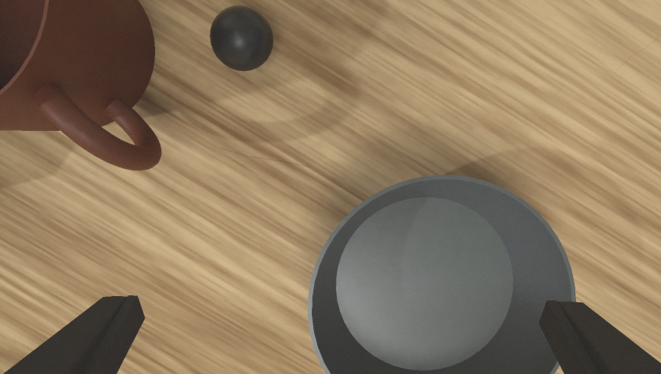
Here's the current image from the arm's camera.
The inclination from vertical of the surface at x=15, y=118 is 1°.
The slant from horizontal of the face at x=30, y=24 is 0°.
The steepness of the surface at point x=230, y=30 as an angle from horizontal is 9°.
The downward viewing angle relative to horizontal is 85°.
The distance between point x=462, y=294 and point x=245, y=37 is 16.5 cm.
